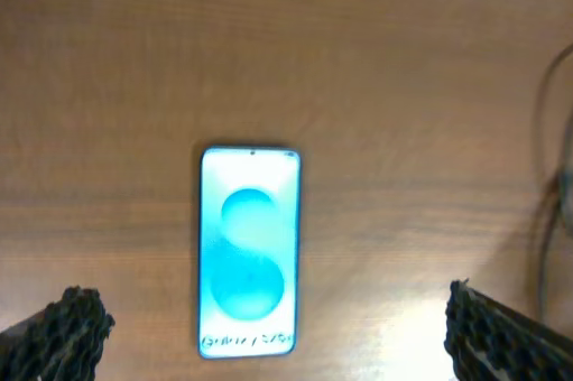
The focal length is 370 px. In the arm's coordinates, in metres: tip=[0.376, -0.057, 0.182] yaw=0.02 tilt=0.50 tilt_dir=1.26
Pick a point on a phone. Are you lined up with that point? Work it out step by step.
Phone: at (249, 214)
Spot straight below the gripper: (235, 227)
Error right in the picture ≈ 0.010 m
Error up in the picture ≈ 0.010 m
Picture right, in the arm's axes = (cos(yaw), sin(yaw)) = (cos(0.02), sin(0.02)) = (1.000, 0.020)
Picture up, in the arm's axes = (-sin(yaw), cos(yaw)) = (-0.020, 1.000)
Move = error right × picture right + error up × picture up = 0.010 × (1.000, 0.020) + 0.010 × (-0.020, 1.000) = (0.010, 0.010) m
Target = tip + move = (0.376, -0.057) + (0.010, 0.010) = (0.386, -0.047) m
Length of the move = √(0.010² + 0.010²) = 0.014 m
Lined up (within 0.02 m)? 0.014 < 0.02, so yes
